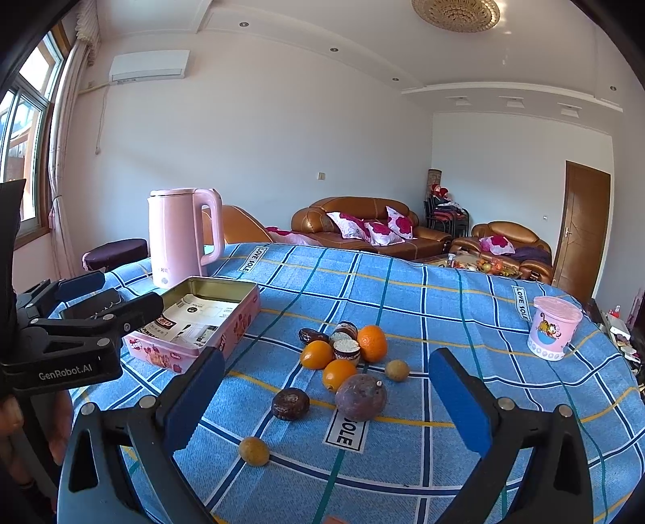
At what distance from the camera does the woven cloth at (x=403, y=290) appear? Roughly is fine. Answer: 18 inches
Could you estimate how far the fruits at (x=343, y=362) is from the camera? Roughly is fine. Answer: 10 inches
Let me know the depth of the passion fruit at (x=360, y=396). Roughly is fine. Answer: 8 inches
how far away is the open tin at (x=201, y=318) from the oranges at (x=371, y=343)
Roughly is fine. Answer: 11 inches
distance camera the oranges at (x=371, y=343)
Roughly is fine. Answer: 11 inches
